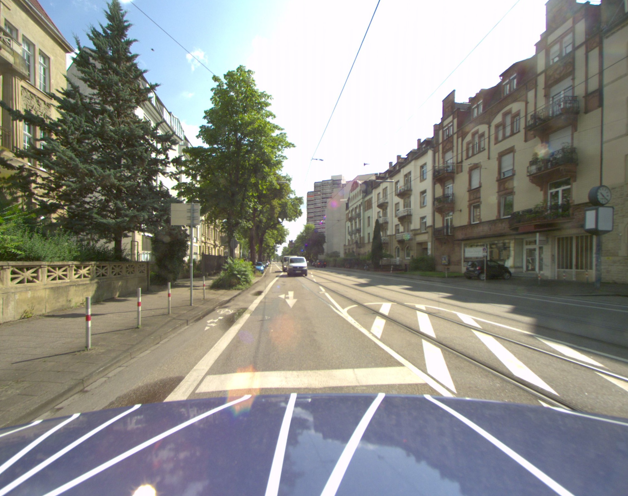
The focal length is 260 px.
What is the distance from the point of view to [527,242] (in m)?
22.8

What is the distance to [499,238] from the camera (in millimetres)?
24445

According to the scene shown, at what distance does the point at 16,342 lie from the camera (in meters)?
4.56

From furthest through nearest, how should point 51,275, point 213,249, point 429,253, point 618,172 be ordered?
point 213,249 > point 429,253 > point 618,172 > point 51,275

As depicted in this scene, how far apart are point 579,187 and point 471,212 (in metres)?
9.44

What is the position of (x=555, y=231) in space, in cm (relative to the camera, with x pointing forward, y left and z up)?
(1978, -1682, 106)

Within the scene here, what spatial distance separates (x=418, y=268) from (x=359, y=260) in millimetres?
20054

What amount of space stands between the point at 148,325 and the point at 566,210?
84.2 feet

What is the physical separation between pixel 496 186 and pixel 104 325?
97.6 ft

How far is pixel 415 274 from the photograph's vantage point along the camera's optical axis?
1068 inches

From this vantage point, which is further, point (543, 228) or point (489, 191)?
point (489, 191)

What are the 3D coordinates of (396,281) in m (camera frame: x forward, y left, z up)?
(20.79, -6.37, -2.66)

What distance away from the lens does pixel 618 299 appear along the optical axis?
12671 millimetres

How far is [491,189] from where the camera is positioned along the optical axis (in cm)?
2572

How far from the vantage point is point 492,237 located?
79.7ft

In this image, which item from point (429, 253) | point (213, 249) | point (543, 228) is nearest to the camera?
point (543, 228)

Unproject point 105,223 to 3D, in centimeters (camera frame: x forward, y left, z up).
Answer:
(891, 757, 90)

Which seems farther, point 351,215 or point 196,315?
point 351,215

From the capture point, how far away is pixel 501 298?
1244 cm

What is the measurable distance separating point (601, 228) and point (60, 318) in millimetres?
21867

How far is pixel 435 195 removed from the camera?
3406cm

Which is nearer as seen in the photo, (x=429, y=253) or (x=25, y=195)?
(x=25, y=195)

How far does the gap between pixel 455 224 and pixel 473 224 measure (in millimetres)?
2453
